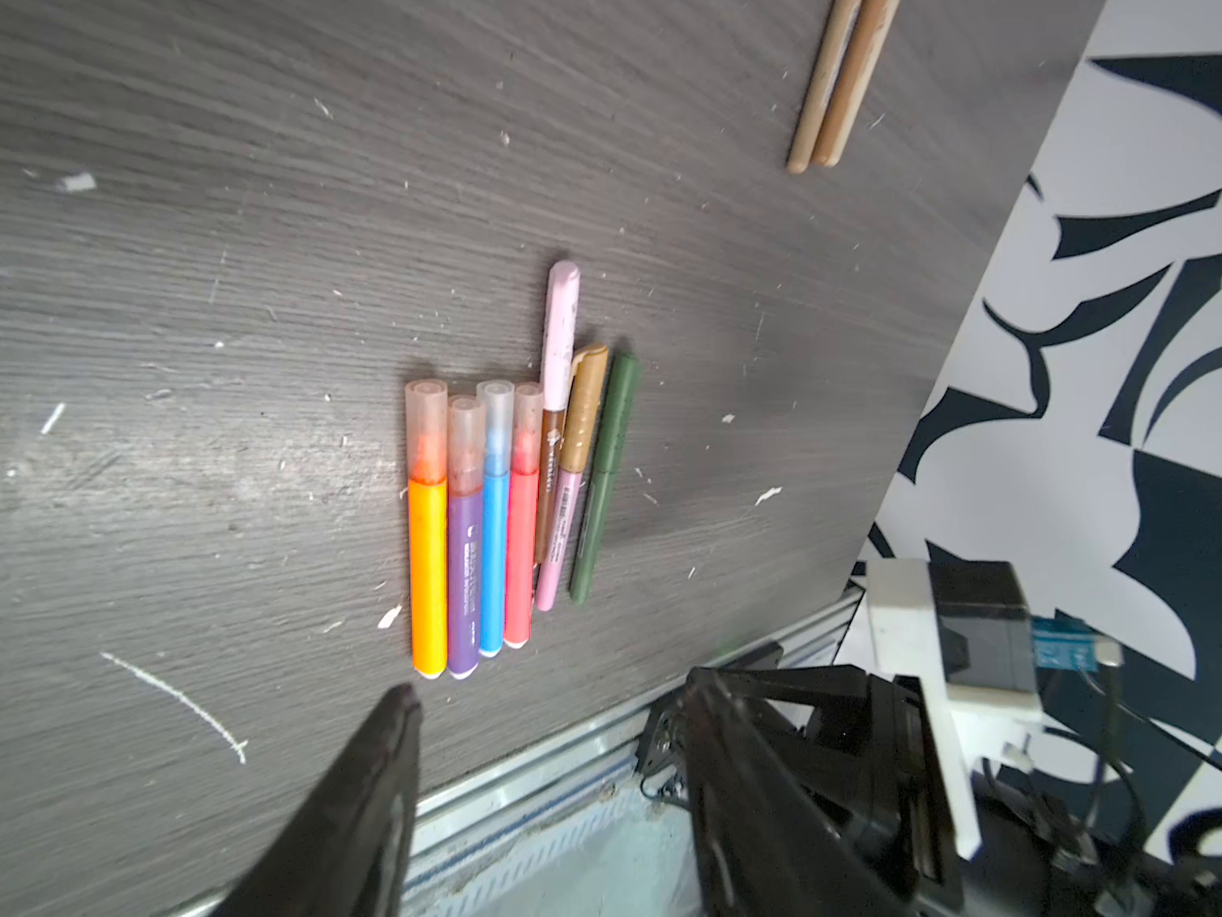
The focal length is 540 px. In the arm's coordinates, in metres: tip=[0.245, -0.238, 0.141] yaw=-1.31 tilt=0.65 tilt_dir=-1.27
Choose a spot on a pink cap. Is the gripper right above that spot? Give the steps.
Pink cap: at (564, 273)
Spot straight below the gripper: (311, 430)
Error right in the picture ≈ 0.101 m
Error up in the picture ≈ 0.040 m
Picture right, in the arm's axes = (cos(yaw), sin(yaw)) = (cos(-1.31), sin(-1.31)) = (0.258, -0.966)
Picture up, in the arm's axes = (-sin(yaw), cos(yaw)) = (0.966, 0.258)
Move = error right × picture right + error up × picture up = 0.101 × (0.258, -0.966) + 0.040 × (0.966, 0.258) = (0.065, -0.087) m
New position = tip + move = (0.245, -0.238) + (0.065, -0.087) = (0.310, -0.325) m
Distance to move = √(0.065² + (-0.087)²) = 0.109 m
Lined up (within 0.02 m)? 0.109 ≥ 0.02, so no
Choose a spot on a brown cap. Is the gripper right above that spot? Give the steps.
Brown cap: at (591, 361)
Spot straight below the gripper: (311, 430)
Error right in the picture ≈ 0.117 m
Error up in the picture ≈ 0.002 m
Picture right, in the arm's axes = (cos(yaw), sin(yaw)) = (cos(-1.31), sin(-1.31)) = (0.258, -0.966)
Picture up, in the arm's axes = (-sin(yaw), cos(yaw)) = (0.966, 0.258)
Move = error right × picture right + error up × picture up = 0.117 × (0.258, -0.966) + 0.002 × (0.966, 0.258) = (0.032, -0.113) m
New position = tip + move = (0.245, -0.238) + (0.032, -0.113) = (0.277, -0.351) m
Distance to move = √(0.032² + (-0.113)²) = 0.117 m
Lined up (within 0.02 m)? 0.117 ≥ 0.02, so no
